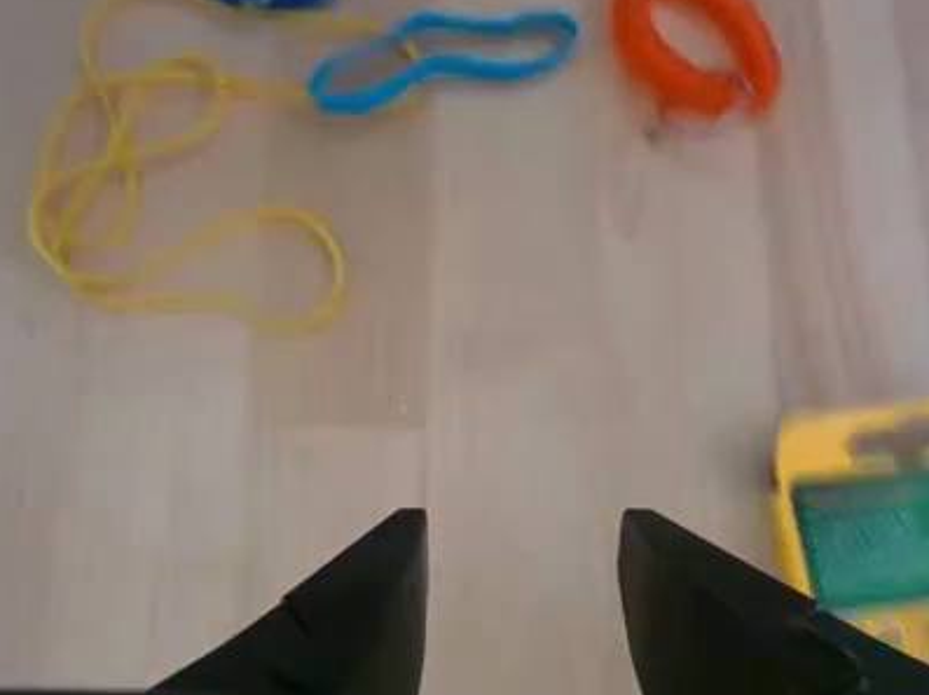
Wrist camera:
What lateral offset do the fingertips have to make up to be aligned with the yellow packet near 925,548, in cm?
10.5 right
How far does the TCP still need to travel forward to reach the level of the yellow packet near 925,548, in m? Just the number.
0.065
